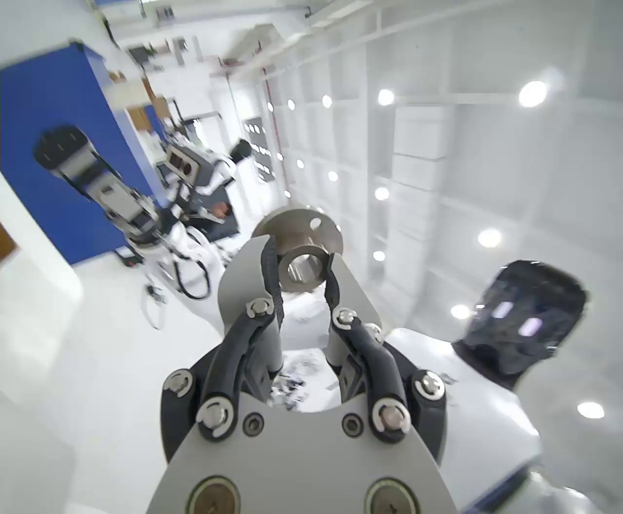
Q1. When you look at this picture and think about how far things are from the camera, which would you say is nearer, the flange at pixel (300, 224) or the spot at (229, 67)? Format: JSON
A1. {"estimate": "flange at pixel (300, 224)"}

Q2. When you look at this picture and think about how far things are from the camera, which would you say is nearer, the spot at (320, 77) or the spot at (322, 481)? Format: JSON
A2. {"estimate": "spot at (322, 481)"}

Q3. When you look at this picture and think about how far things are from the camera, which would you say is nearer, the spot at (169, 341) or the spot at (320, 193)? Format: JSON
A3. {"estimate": "spot at (169, 341)"}

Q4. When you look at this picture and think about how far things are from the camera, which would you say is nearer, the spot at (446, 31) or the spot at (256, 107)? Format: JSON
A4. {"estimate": "spot at (446, 31)"}

